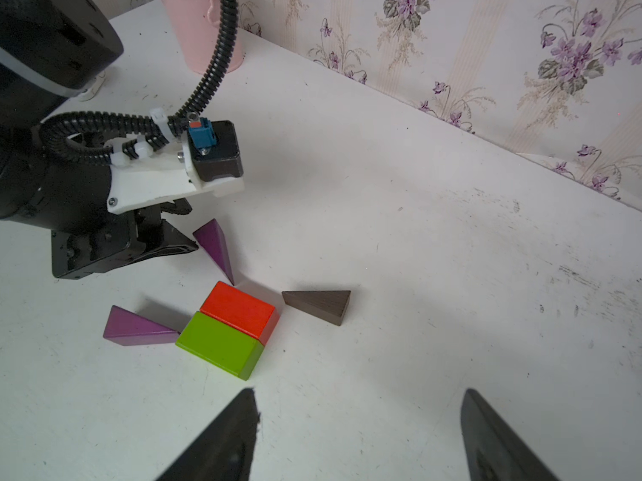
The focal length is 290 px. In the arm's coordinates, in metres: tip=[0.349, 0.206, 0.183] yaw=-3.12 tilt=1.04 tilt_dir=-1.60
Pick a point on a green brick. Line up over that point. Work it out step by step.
Green brick: at (212, 340)
Going straight down, the gripper lands at: (337, 428)
Gap right in the image ≈ -0.108 m
Gap up in the image ≈ 0.056 m
Image right, in the arm's axes = (cos(yaw), sin(yaw)) = (cos(-3.12), sin(-3.12)) = (-1.000, -0.022)
Image up, in the arm's axes = (-sin(yaw), cos(yaw)) = (0.022, -1.000)
Move = gap right * image right + gap up * image up = -0.108 * (-1.000, -0.022) + 0.056 * (0.022, -1.000) = (0.109, -0.054) m
New position = tip + move = (0.349, 0.206) + (0.109, -0.054) = (0.458, 0.152) m
Length of the move = sqrt(0.109^2 + (-0.054)^2) = 0.122 m
Lined up to begin with (within 0.02 m)? 0.122 >= 0.02, so no
